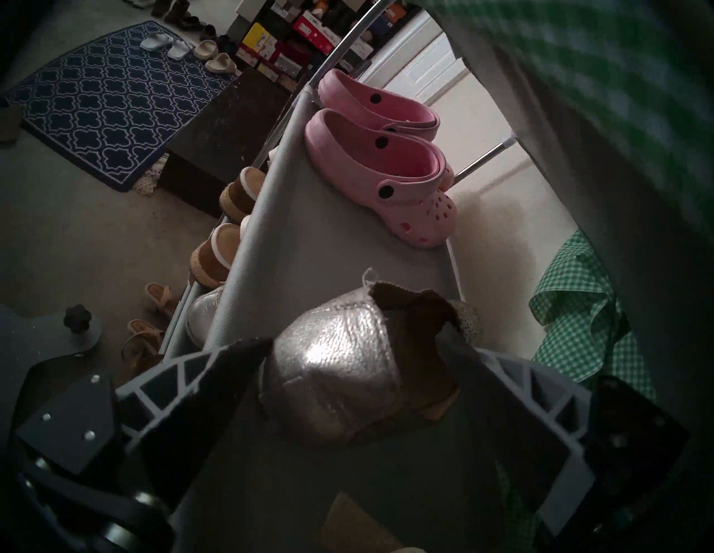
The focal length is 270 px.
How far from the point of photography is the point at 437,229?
0.36 metres

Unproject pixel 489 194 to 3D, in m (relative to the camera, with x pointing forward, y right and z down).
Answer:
(0.413, 0.216, -0.120)

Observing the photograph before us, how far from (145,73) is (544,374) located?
163.3 centimetres

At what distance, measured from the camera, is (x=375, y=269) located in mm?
257

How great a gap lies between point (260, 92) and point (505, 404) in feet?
5.32

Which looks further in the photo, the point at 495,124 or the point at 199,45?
the point at 199,45

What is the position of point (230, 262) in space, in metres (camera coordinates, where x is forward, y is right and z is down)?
(0.263, -0.122, -0.008)

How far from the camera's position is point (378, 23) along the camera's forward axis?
1385mm

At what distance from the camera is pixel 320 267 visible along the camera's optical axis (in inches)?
7.89

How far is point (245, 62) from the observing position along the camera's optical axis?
1.53 meters

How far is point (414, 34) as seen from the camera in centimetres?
116.6

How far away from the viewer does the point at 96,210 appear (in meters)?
0.67

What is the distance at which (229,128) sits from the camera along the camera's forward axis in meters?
1.00

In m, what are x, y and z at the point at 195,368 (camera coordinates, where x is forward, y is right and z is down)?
(0.078, -0.048, 0.030)

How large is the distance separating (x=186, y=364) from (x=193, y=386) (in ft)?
0.03

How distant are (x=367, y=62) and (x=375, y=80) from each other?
0.28 m

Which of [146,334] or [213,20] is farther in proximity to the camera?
[213,20]

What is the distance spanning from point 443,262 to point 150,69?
61.08 inches

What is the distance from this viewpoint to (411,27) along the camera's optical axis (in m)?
1.24

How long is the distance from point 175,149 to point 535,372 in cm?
101.4

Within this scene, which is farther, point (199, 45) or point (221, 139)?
point (199, 45)

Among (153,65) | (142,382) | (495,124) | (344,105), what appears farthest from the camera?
(153,65)

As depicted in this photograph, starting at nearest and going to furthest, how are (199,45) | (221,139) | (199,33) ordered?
(221,139), (199,45), (199,33)
